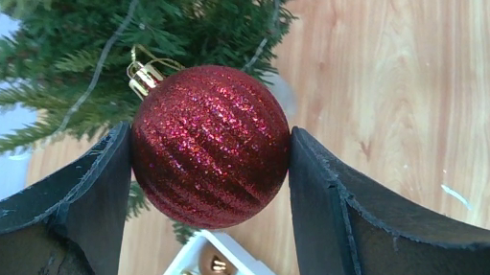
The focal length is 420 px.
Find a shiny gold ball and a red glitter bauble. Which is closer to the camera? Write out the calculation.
Shiny gold ball: at (218, 269), depth ~ 47.0 cm
Red glitter bauble: at (209, 127), depth ~ 13.0 cm
Compare the depths: 13.0 < 47.0
Closer: red glitter bauble
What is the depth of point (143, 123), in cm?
13.6
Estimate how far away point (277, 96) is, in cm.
46.7
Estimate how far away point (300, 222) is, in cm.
12.4
